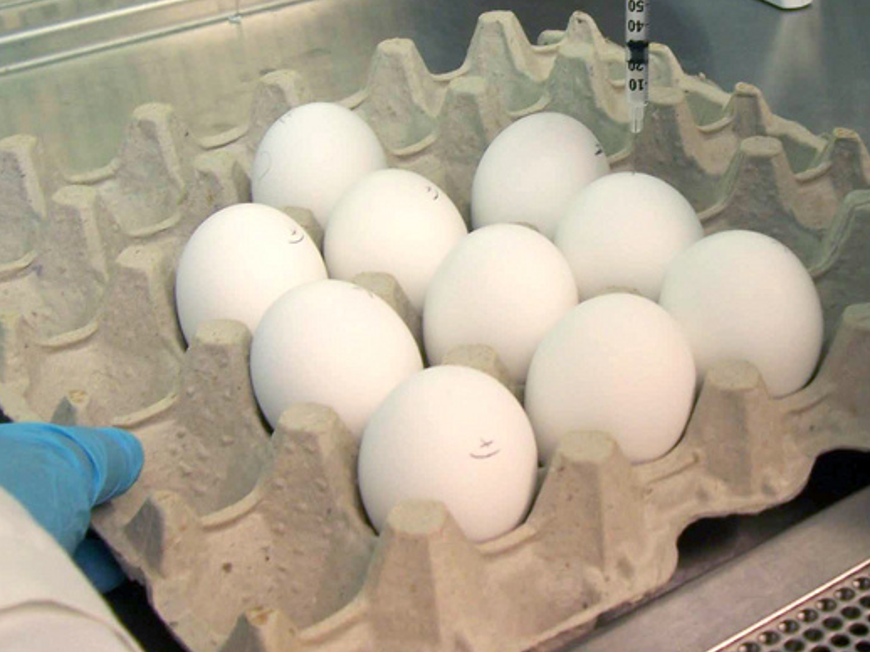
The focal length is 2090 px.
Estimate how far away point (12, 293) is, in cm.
61.3
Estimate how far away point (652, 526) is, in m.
0.516
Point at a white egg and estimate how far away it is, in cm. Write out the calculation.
Position in the image: (450, 451)
Endpoints: (365, 431), (538, 473)
Apparent size = sqrt((538 - 365)^2 + (473 - 431)^2) = 178 px
Real size ≈ 4.4 cm
Distance = focal length * real size / apparent size = 2090 * 4.4 / 178 = 51.7 cm
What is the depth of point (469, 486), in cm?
50.9
